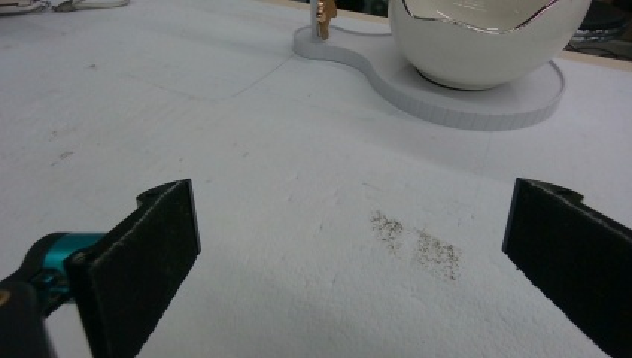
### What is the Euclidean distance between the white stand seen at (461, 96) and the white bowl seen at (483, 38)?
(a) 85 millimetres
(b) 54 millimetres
(b) 54 millimetres

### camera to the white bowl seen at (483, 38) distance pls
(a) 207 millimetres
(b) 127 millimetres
(a) 207 millimetres

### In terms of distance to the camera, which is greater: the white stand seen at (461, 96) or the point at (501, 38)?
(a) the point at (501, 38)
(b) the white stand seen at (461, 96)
(b) the white stand seen at (461, 96)

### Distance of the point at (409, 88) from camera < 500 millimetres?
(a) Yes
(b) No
(a) Yes

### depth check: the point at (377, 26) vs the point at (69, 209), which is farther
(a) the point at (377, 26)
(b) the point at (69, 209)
(a) the point at (377, 26)

